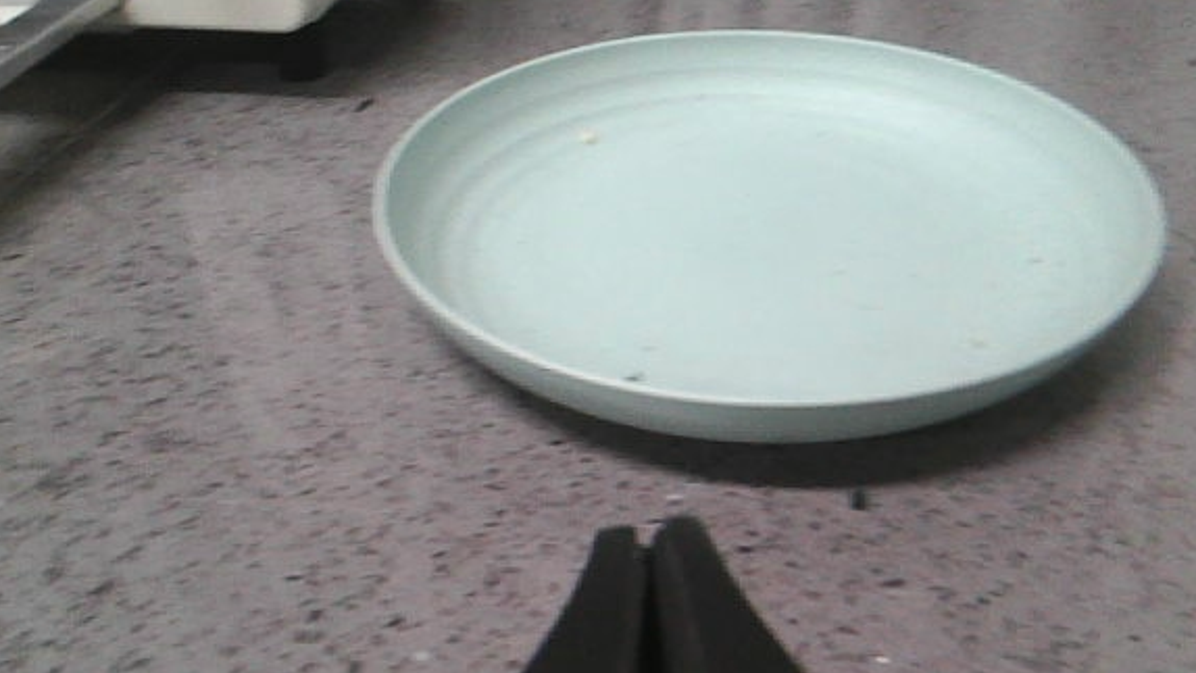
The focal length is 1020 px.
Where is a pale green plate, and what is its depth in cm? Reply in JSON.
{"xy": [767, 219], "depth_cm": 29.7}
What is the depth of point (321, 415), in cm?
23.2
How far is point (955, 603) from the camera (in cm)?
18.9
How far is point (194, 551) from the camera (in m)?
0.198
